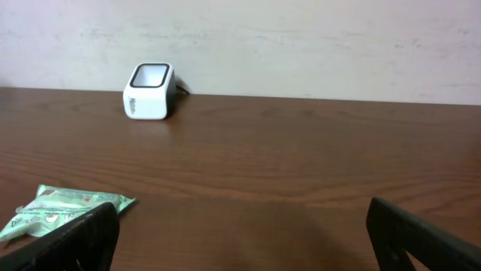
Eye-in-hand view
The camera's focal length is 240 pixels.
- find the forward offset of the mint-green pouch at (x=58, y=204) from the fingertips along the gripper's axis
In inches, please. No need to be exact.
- approximately 6 inches
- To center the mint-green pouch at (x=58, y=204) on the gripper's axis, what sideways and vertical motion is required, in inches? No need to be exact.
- 8 inches left / 5 inches down
